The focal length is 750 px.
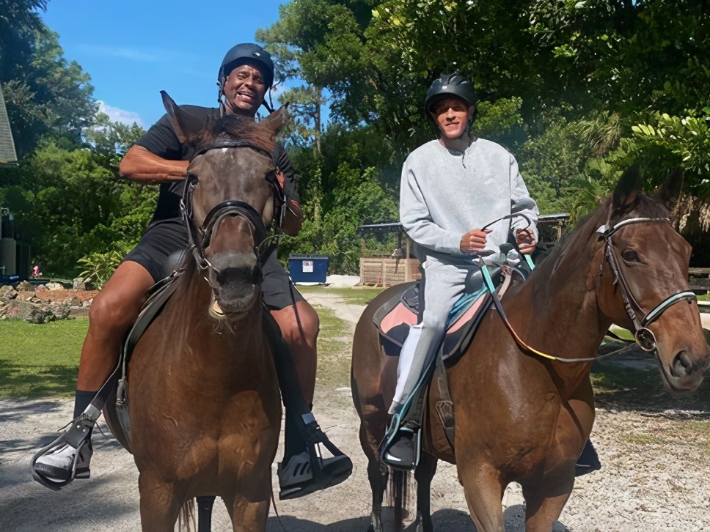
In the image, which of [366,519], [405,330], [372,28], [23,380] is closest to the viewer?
[405,330]

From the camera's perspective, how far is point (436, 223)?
4670mm

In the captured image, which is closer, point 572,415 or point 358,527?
point 572,415

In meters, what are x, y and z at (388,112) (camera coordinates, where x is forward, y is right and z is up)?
(18.24, 0.81, 3.72)

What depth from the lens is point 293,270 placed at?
35611 millimetres

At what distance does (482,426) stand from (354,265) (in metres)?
37.7

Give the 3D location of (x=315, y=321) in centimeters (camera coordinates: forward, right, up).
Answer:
(424, -22, -31)

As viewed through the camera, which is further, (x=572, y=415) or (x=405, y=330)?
(x=405, y=330)

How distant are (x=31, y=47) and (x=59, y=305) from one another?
39.7m

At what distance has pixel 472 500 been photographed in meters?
4.03

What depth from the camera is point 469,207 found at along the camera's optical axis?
15.2 feet

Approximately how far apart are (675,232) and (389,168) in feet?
124

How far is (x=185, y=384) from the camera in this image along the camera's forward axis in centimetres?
353

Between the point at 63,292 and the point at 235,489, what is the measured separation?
19966 millimetres

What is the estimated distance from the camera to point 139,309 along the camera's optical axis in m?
4.16

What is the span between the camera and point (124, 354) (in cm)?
406

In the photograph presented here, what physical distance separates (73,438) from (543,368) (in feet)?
8.27

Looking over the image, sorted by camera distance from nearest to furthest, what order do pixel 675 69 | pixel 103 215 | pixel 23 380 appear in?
pixel 675 69, pixel 23 380, pixel 103 215

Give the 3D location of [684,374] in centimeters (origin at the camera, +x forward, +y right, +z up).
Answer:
(326, 142, -47)

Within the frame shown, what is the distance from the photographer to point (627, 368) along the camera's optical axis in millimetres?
13485

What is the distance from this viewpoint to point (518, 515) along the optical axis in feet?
19.7

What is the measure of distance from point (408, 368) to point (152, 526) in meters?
1.70

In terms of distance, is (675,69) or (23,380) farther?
(23,380)
